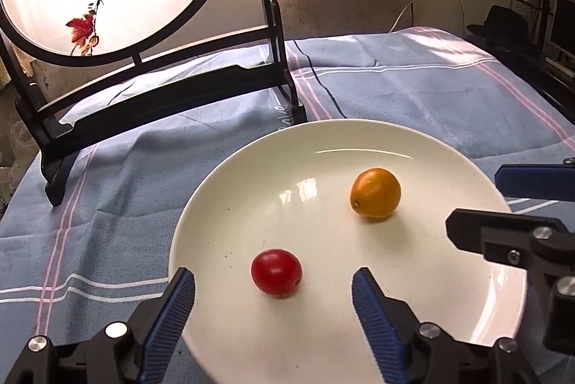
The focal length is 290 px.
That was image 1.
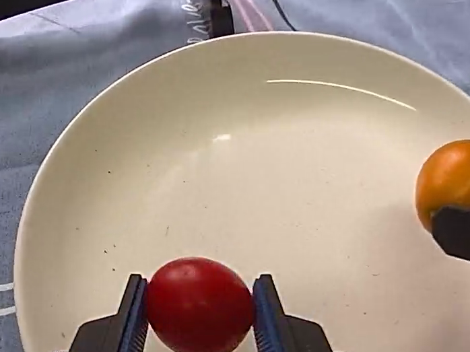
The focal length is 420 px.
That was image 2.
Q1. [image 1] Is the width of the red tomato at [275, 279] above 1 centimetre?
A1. yep

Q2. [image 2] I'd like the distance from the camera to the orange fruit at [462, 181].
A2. 11.8 centimetres

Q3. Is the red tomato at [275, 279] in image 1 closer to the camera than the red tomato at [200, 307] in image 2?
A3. nope

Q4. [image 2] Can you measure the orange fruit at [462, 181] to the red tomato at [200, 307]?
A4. 9.5 centimetres

